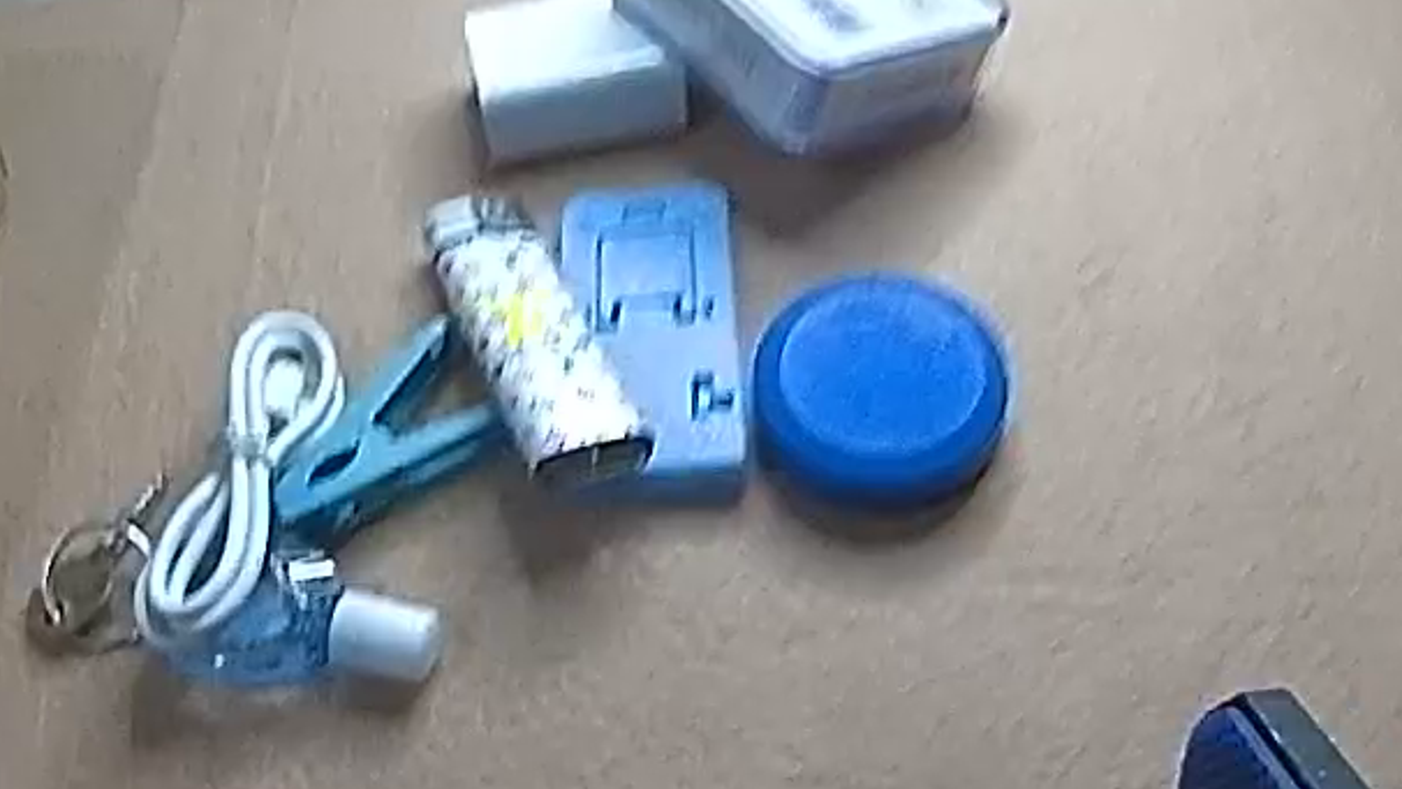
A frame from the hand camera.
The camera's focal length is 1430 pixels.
In the camera image, is it false that the white charger isn't on the blue round disc's right?
no

A person faces the camera. To push the white charger toward the blue round disc, which way should they slide it, their left or right?
left

Turning the picture 90 degrees anticlockwise into portrait, which half would hold the teal clip, the bottom or top?
bottom

